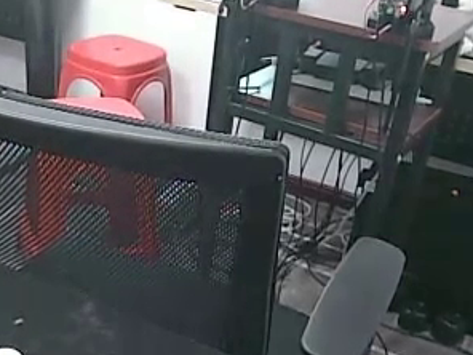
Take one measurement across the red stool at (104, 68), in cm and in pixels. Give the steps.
Physical size ≈ 29.3 cm
Opposite edges: (64, 59), (171, 85)
Size in pixels = √((171 − 64)² + (85 − 59)²) = 110 px
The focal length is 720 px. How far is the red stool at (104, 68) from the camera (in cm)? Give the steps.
Depth = focal length × physical size ÷ size in pixels = 720 × 29.3 ÷ 110 = 191.8 cm
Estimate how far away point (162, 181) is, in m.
0.47
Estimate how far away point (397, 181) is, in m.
1.34
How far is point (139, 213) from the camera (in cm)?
50.0
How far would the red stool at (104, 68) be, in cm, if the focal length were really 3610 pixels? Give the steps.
Depth = focal length × physical size ÷ size in pixels = 3610 × 29.3 ÷ 110 = 961.6 cm
